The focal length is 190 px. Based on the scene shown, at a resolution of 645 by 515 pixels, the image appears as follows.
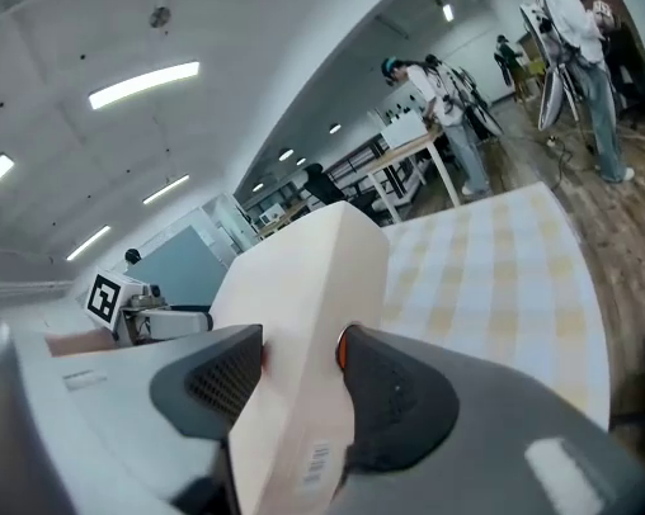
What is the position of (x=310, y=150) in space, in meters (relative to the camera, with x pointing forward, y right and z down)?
(5.195, -0.323, -3.209)

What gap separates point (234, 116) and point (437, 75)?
3635 millimetres

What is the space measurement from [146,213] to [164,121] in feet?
8.708

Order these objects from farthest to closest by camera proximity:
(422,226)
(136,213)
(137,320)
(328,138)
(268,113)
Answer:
(328,138), (136,213), (268,113), (422,226), (137,320)

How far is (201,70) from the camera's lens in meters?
1.854

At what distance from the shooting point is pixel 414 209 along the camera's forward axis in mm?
2229

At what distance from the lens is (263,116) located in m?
2.666

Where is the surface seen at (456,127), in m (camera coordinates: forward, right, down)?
(1.315, 1.238, -1.118)

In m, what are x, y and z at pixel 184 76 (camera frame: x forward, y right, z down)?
(1.207, -1.460, -1.917)

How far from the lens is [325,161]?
5.359 meters

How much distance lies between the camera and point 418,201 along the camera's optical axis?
2.339 m

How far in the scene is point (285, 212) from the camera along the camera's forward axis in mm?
3423

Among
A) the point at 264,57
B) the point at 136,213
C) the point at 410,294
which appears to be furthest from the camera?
the point at 136,213

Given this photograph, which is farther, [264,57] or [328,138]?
[328,138]

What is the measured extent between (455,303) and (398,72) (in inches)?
83.35

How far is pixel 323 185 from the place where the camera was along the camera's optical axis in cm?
233.1

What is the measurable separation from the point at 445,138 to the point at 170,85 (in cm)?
440.2

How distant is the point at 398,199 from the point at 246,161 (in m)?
3.403

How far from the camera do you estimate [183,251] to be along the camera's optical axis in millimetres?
461

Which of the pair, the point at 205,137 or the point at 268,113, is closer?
the point at 268,113

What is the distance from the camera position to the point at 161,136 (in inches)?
105.16

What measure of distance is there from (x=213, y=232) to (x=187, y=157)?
2.265m
